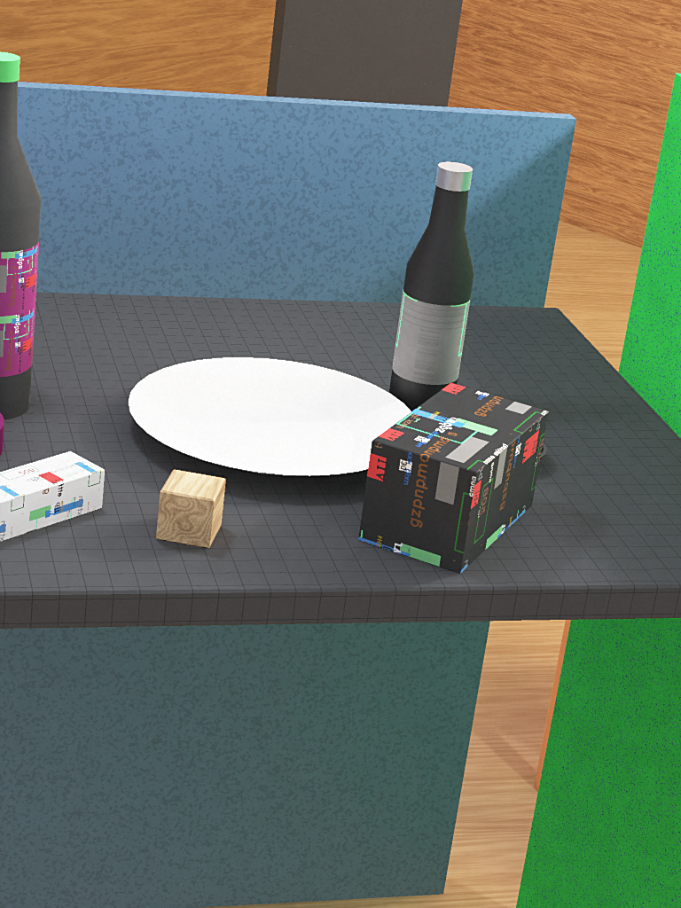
From this vantage point, how far off is point <434, 306>? Roughly is fine.
1.7 meters
From the camera's point of view, is the cube at <191, 508> or the plate at <265, 415> farther away?
The plate
distance from camera to the bottle at <435, 295>? Roughly is fine.
1.7 meters
Which one is more distant from the lens: point <514, 837> or the box at <452, 476>?
Point <514, 837>
Of point <497, 650> and point <446, 223>, which has the smaller depth?
Point <446, 223>
Estimate the camera's range to point <19, 509>. Roughly is fine.
1.4 meters
